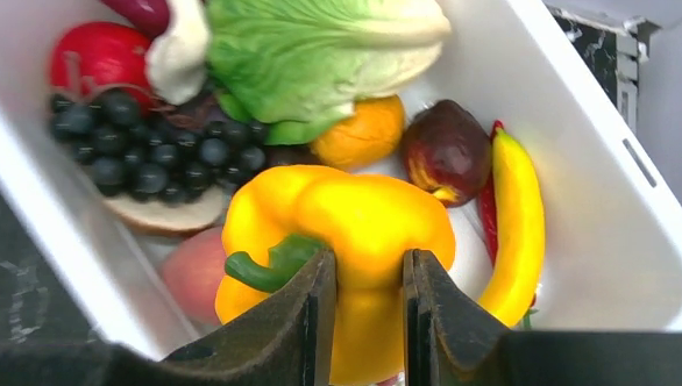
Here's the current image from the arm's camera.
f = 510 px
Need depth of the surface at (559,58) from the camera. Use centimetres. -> 32.0
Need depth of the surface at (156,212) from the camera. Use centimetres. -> 34.1
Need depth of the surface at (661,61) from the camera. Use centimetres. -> 51.0
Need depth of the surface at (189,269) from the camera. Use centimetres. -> 32.9
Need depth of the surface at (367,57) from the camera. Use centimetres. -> 35.2
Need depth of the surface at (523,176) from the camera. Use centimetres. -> 37.6
